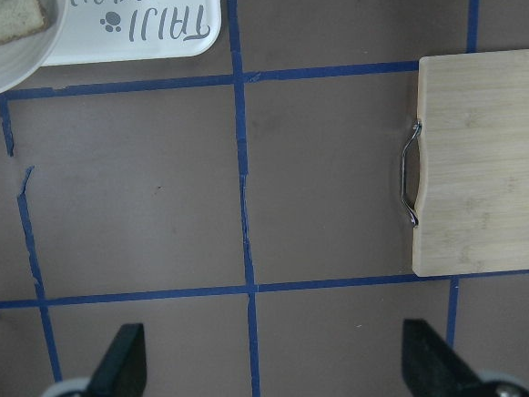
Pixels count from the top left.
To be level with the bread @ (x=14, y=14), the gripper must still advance 182 mm.
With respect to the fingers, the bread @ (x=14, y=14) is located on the left.
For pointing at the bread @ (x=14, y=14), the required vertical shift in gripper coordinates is up.
